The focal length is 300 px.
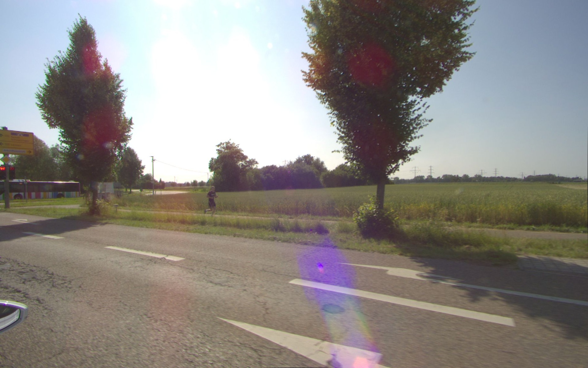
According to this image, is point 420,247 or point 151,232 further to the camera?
point 151,232

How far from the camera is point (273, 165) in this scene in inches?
2763

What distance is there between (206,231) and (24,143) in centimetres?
2673

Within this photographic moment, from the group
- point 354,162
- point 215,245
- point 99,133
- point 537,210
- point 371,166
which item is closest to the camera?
point 215,245

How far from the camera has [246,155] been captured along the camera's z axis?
63.5 m

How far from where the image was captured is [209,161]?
209ft

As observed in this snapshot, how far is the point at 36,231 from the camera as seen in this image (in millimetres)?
11131

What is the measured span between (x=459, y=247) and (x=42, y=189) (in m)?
58.0

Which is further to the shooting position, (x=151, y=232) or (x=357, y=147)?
(x=151, y=232)

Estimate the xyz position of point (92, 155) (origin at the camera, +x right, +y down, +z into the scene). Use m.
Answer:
(-13.01, -2.10, 19.35)

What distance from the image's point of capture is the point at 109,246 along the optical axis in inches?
322

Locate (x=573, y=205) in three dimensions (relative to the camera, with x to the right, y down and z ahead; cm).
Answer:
(1070, 59, 1154)

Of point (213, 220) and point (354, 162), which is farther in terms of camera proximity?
point (213, 220)

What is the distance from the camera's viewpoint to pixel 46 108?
18652mm

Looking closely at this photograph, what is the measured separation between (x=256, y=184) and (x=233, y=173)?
6.11 meters

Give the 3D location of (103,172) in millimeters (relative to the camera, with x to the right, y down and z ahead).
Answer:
(-12740, -1110, 20011)

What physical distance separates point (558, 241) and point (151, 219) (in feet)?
56.9

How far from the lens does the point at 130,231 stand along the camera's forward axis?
11085mm

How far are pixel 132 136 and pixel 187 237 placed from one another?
15.0m

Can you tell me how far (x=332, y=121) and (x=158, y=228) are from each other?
7.99 metres

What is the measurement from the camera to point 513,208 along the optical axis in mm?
12809

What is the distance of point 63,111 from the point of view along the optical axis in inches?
682

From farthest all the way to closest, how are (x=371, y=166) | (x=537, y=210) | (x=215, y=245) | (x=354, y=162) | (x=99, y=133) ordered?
1. (x=99, y=133)
2. (x=537, y=210)
3. (x=354, y=162)
4. (x=371, y=166)
5. (x=215, y=245)
